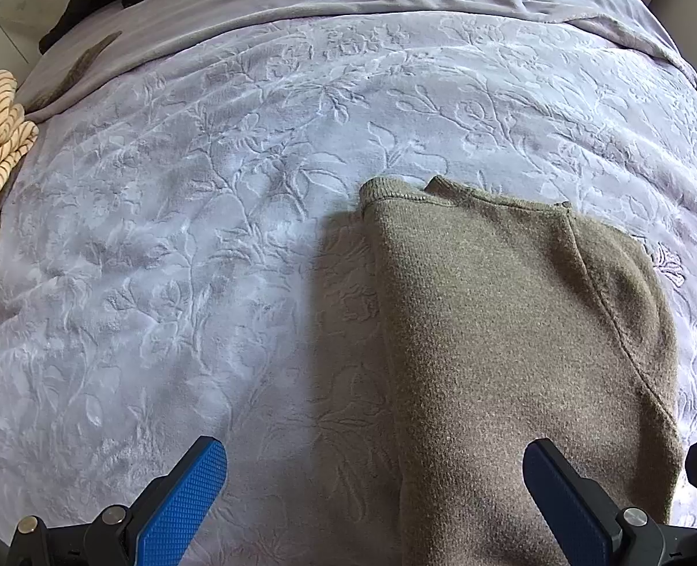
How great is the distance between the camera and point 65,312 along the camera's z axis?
28.1cm

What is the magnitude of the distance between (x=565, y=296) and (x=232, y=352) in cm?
24.0

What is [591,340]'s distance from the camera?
0.186 metres

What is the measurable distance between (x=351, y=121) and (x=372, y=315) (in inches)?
7.27

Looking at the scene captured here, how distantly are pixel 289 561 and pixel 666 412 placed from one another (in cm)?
27.5

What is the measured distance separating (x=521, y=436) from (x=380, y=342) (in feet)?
0.376

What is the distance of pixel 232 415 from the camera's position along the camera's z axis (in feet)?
0.770

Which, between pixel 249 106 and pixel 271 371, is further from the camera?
pixel 249 106

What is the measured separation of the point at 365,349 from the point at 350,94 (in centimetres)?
24.6

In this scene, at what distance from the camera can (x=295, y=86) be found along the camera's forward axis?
0.333m

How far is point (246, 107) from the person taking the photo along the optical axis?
0.344 metres

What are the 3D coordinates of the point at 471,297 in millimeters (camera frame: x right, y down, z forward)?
(72, 7, 203)

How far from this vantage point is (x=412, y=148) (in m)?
0.298

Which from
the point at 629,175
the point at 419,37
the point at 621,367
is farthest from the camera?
the point at 419,37

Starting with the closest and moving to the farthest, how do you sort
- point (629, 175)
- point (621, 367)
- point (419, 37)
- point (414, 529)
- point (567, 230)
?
point (414, 529) → point (621, 367) → point (567, 230) → point (629, 175) → point (419, 37)

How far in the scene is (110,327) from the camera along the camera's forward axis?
27.1cm

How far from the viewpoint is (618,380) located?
16.9 centimetres

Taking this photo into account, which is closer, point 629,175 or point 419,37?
point 629,175

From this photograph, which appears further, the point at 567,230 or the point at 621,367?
the point at 567,230

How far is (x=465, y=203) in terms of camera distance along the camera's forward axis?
264 millimetres

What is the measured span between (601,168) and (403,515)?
0.360 metres

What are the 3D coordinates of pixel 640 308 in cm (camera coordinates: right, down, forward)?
(19.7, 0.8, 18.3)

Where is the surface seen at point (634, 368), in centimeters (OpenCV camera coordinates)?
(18.2, 4.7, 16.9)
